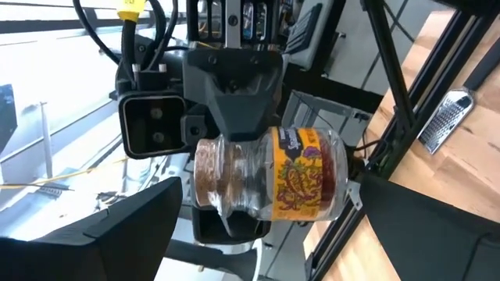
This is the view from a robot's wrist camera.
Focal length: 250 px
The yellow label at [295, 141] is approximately seventeen millimetres in width.
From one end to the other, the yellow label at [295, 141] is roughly thirty-six millimetres.
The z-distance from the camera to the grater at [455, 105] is four hundred twenty-four millimetres.
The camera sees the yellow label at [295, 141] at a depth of ninety-seven millimetres.
